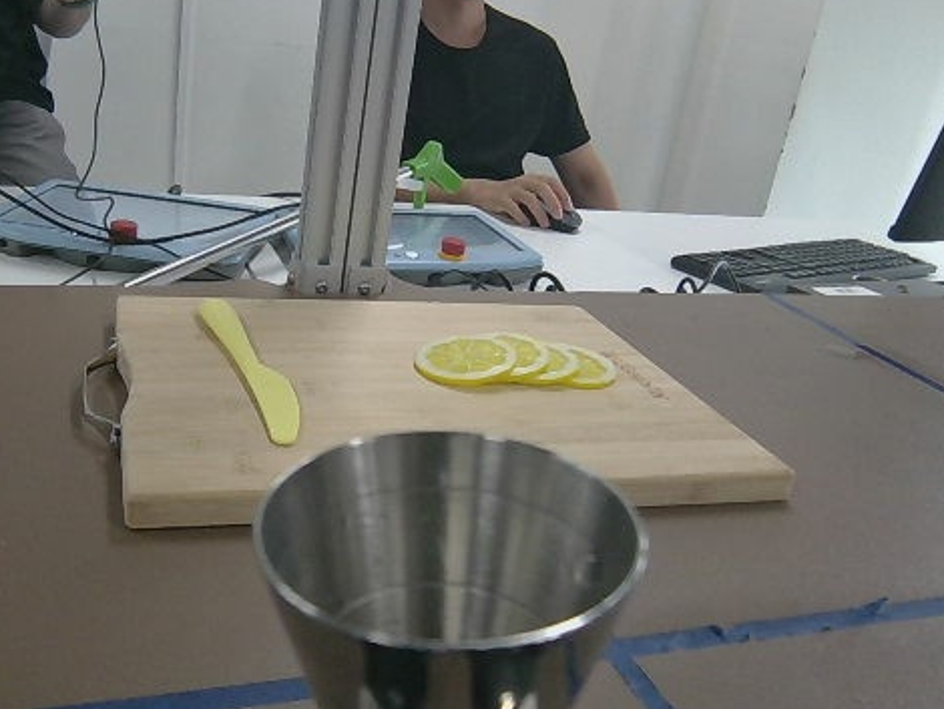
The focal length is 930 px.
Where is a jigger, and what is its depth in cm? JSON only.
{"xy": [450, 569], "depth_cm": 17.0}
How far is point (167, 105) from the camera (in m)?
2.47
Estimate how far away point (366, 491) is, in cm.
16.7
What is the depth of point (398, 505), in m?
0.17
